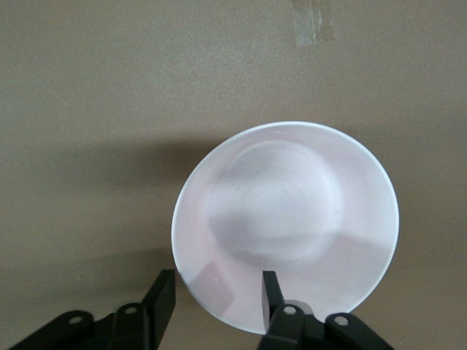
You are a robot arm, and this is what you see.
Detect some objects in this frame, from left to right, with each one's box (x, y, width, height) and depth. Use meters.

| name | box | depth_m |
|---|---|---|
| white bowl | [171, 122, 227, 211] | 0.188 |
| clear tape strip | [292, 0, 42, 47] | 0.162 |

